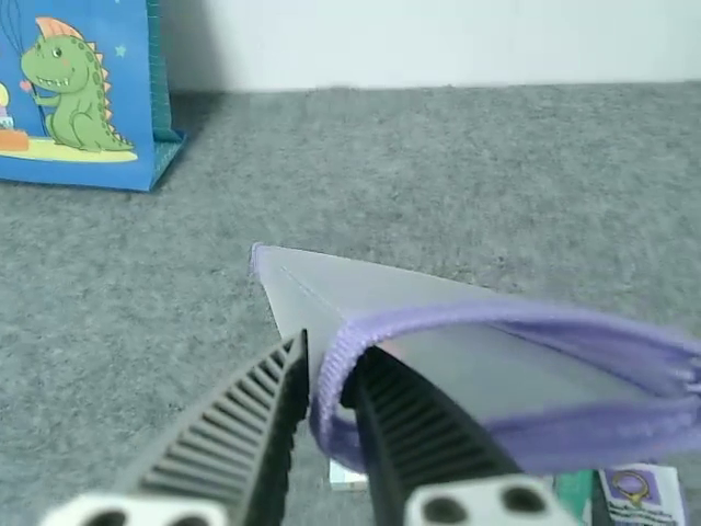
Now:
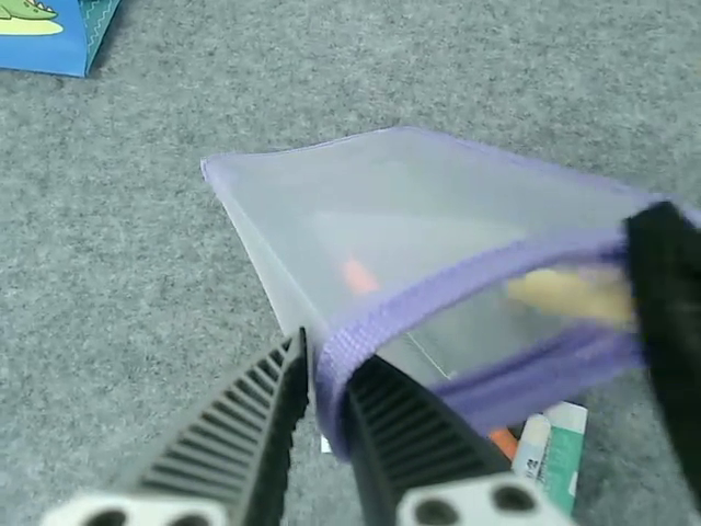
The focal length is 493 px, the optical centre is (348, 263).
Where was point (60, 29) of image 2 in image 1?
[136, 157]
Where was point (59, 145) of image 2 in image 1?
[119, 239]
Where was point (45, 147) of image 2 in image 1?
[107, 241]
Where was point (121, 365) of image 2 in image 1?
[144, 412]
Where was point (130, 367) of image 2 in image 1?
[153, 414]
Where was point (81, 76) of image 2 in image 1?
[146, 190]
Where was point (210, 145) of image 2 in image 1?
[242, 236]
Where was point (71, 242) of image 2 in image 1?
[116, 310]
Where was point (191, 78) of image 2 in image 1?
[231, 192]
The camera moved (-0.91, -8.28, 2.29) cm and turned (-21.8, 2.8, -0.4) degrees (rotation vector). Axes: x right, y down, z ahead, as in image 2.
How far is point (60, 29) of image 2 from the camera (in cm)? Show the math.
Same point in image 1: (136, 157)
Lens distortion: small
With the camera's turn undone = (136, 157) rotated by (21.8, -2.8, 0.4) degrees = (66, -77)
Shift in y = -77 - 29 = -106 px
Pixels from centre = -77 - 263 = -340 px
Depth = (focal length × move down - pixels from centre × move ahead) / shift = (493 × (-8.28) - (-340) × 2.29) / (-106) = (-4082.04 - (-778.6)) / (-106) = -3303.44 / (-106) = 31.2 cm
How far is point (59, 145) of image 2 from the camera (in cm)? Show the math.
Same point in image 1: (119, 239)
Lens distortion: small
With the camera's turn undone = (119, 239) rotated by (21.8, -2.8, 0.4) degrees = (65, 32)
Shift in y = 32 - 145 = -113 px
Pixels from centre = 32 - 263 = -231 px
Depth = (focal length × move down - pixels from centre × move ahead) / shift = (493 × (-8.28) - (-231) × 2.29) / (-113) = (-4082.04 - (-528.99)) / (-113) = -3553.05 / (-113) = 31.4 cm
